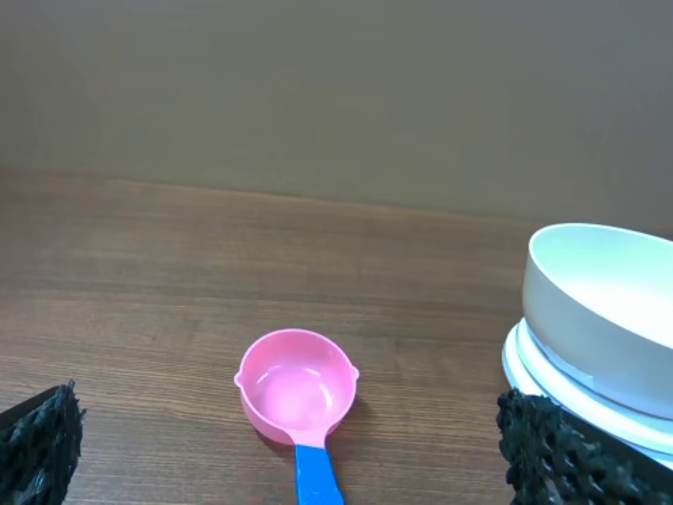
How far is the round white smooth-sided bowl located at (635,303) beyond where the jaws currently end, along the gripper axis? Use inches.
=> 9.6 in
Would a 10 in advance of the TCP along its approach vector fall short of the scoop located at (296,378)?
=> No
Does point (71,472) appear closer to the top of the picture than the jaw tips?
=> No
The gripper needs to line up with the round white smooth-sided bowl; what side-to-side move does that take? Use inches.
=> Right 10.7 in
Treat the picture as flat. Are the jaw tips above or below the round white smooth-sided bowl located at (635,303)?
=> Below
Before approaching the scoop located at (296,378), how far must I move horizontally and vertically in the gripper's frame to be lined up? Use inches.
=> Left 0.2 in and down 5.7 in
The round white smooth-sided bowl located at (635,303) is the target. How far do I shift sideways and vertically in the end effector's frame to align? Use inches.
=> Right 10.7 in and down 5.0 in
